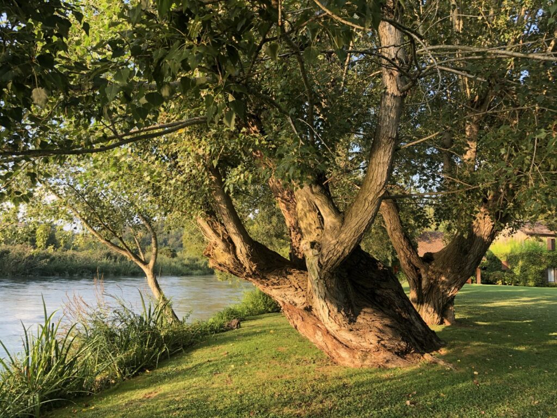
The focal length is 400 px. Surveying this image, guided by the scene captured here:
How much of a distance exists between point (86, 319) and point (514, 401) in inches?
266

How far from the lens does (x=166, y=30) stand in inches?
80.5

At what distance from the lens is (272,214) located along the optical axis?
15.0 meters

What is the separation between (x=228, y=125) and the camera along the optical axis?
1969mm

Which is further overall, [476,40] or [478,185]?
[476,40]

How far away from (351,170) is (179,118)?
2993 millimetres

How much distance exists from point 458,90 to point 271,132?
5759 mm

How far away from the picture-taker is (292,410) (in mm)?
4367

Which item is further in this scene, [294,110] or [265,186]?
[265,186]

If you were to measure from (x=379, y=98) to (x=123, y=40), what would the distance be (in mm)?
4821

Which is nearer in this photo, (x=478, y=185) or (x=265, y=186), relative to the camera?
(x=478, y=185)

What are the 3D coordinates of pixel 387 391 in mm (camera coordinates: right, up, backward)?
(1309, -2195, -4789)

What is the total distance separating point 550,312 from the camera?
12094 mm

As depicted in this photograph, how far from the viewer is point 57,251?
21.9 metres

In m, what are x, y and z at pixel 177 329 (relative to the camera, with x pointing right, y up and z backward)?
(-2.12, -2.54, -8.36)

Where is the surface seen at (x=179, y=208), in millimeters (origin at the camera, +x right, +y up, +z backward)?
(-1564, 4, -6289)

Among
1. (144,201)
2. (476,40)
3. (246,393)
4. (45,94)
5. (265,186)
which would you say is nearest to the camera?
(45,94)

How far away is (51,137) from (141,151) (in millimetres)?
2413

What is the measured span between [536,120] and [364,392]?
3.78 m

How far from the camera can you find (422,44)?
3.21m

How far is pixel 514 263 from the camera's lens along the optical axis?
88.0 ft

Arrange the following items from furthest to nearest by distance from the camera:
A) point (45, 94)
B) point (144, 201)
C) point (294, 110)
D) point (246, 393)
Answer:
point (144, 201) > point (246, 393) > point (294, 110) > point (45, 94)

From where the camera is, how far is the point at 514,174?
473 centimetres
